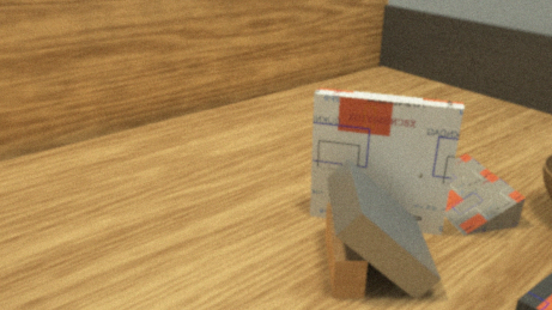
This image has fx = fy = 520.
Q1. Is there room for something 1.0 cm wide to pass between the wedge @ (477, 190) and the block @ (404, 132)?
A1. yes

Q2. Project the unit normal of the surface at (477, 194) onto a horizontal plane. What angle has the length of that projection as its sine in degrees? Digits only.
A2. 29

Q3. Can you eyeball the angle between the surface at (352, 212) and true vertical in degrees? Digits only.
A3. 42

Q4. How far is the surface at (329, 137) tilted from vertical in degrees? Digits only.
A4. 0

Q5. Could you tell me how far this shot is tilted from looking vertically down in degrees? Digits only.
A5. 65

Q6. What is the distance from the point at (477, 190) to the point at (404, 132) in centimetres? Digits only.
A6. 17.2

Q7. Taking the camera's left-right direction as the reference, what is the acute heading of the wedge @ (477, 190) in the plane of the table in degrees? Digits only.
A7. 76

